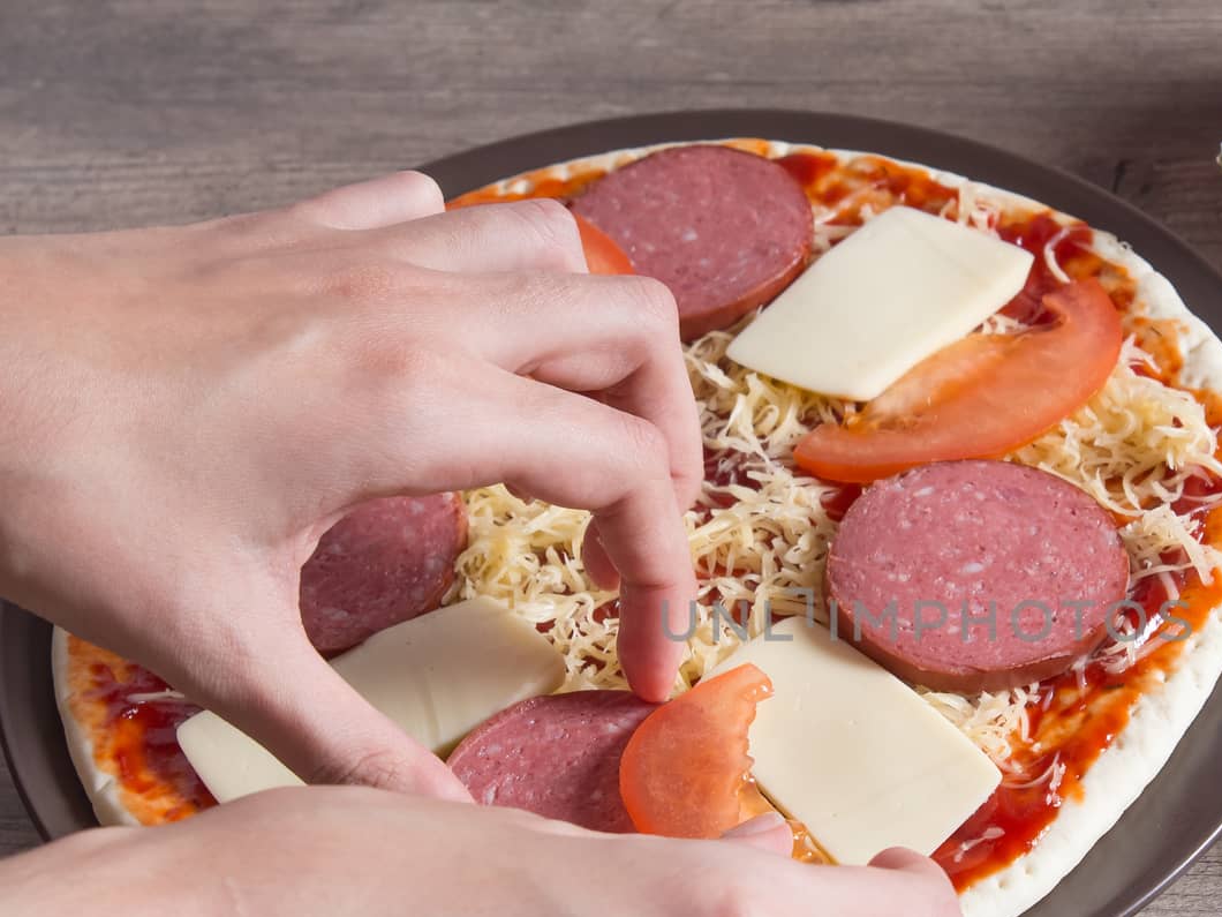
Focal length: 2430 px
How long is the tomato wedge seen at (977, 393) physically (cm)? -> About 7.9cm.
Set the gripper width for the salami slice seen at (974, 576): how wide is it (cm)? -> About 6.5cm.
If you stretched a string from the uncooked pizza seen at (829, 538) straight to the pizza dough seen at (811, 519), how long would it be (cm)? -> About 0.6cm.
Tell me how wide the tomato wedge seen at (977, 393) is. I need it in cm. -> About 2.7cm.
